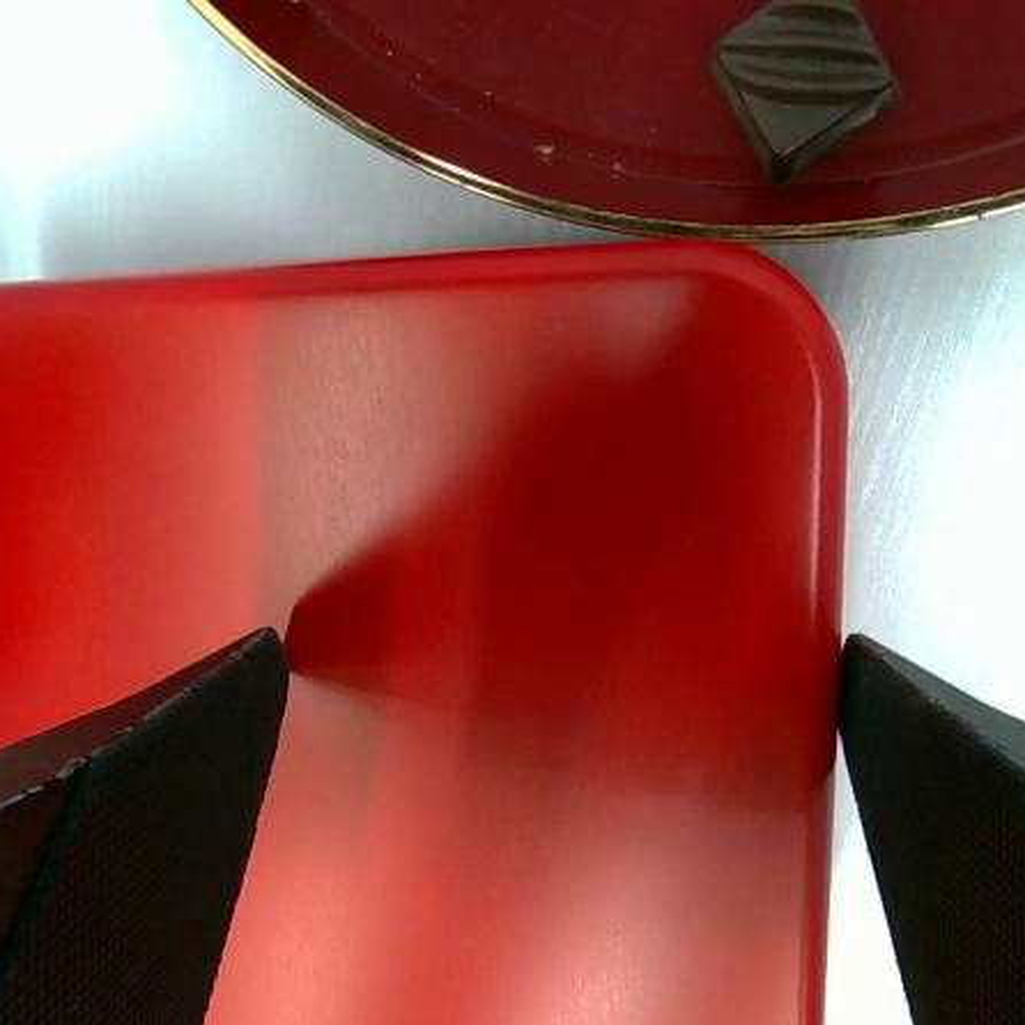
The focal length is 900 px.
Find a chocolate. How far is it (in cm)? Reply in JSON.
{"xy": [803, 70], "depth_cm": 15.1}
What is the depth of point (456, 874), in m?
0.15
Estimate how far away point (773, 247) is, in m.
0.18
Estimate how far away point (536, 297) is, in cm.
12.6
